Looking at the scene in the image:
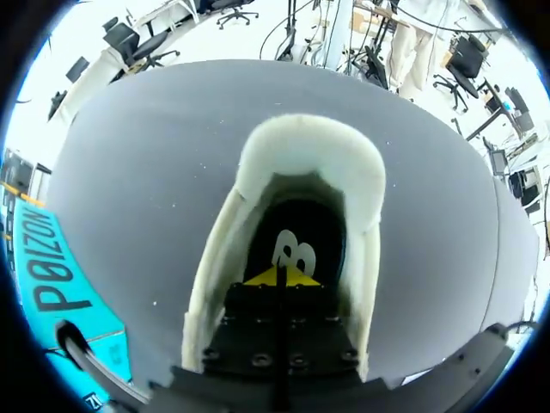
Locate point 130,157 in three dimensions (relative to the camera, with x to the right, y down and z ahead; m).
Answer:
(-0.203, -0.062, 0.180)

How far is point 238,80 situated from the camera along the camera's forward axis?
0.20 meters

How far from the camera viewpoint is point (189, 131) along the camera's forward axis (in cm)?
18.3

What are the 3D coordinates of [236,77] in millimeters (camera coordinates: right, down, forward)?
(-59, -177, 206)

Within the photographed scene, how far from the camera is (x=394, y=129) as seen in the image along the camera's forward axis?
0.588 ft

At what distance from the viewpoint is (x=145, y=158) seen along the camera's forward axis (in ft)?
0.58

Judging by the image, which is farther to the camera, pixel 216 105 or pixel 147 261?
pixel 216 105

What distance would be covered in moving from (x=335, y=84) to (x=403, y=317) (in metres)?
0.29

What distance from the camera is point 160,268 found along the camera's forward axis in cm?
14.4

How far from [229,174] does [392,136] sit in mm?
191

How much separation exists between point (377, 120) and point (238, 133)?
0.545 feet

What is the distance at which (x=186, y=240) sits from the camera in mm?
152

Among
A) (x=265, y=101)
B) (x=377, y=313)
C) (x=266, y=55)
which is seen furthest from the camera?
(x=266, y=55)

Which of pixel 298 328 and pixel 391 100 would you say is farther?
pixel 391 100

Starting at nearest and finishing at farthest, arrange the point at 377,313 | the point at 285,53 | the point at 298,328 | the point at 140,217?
1. the point at 298,328
2. the point at 377,313
3. the point at 140,217
4. the point at 285,53

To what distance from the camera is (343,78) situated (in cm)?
20.2

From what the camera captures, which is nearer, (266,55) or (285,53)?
(285,53)

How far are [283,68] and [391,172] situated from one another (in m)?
0.20

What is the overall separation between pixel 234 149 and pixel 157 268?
0.15 m

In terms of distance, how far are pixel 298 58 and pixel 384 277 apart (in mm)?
1086

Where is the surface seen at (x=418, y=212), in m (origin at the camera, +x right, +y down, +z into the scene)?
(0.151, 0.011, 0.153)

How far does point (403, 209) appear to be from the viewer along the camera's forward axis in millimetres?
154

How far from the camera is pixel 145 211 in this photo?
0.524 ft
